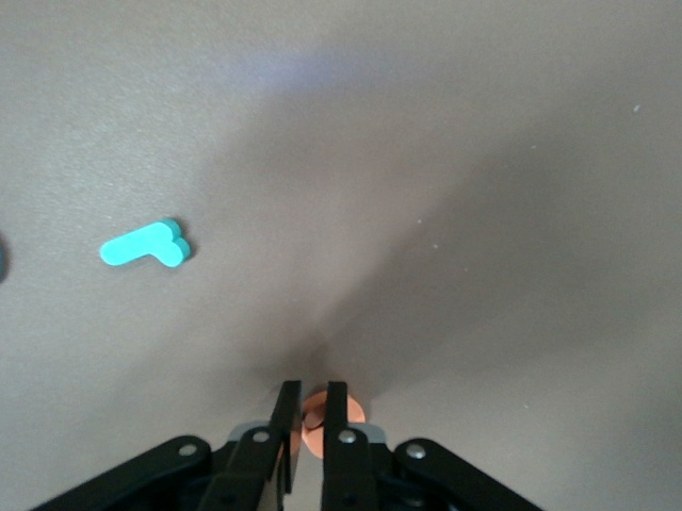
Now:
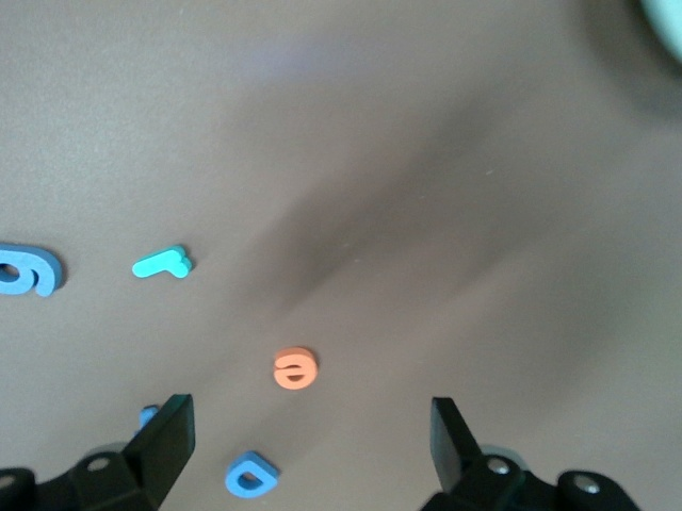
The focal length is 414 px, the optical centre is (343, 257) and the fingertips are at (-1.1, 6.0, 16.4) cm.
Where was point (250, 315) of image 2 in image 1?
[276, 330]
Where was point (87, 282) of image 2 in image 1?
[38, 276]
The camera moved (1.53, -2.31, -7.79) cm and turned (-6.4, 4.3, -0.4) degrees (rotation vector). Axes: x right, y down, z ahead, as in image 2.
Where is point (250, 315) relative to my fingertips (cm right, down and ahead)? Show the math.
Match in image 1: (276, 330)
Lens distortion: small
Without the rotation = (276, 330) rotated by (6.4, -4.3, 0.4) degrees = (244, 283)
Parallax in y = 283 - 315 = -32 px
Pixels from centre = 283 - 257 = 26 px
Depth = (focal length * move down - pixels from centre * move ahead) / parallax = (414 * (-2.31) - 26 * (-7.79)) / (-32) = (-956.34 - (-202.54)) / (-32) = -753.8 / (-32) = 23.6 cm
Right of the camera = (x - centre x) * depth / focal length = (250 - 343) * 23.6 / 414 = -5.3 cm
Down from the camera = (y - centre y) * depth / focal length = (315 - 257) * 23.6 / 414 = 3.3 cm
Offset = (right, down, depth) - fingertips = (-5.3, 3.3, 23.6) - (-1.1, 6.0, 16.4) = (-4.2, -2.7, 7.2) cm
Between the fingers? no
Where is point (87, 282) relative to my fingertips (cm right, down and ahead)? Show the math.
Match in image 1: (38, 276)
Lens distortion: small
Without the rotation = (38, 276) rotated by (6.4, -4.3, 0.4) degrees = (-13, 227)
Parallax in x = -13 - 87 = -100 px
Pixels from centre = -13 - 343 = -356 px
Depth = (focal length * move right - pixels from centre * move ahead) / parallax = (414 * 1.53 - (-356) * (-7.79)) / (-100) = (633.42 - 2773.24) / (-100) = -2139.82 / (-100) = 21.4 cm
Right of the camera: about -13.4 cm
Down from the camera: about 1.3 cm
Offset = (right, down, depth) - fingertips = (-13.4, 1.3, 21.4) - (-1.1, 6.0, 16.4) = (-12.3, -4.7, 5.0) cm
Between the fingers? no
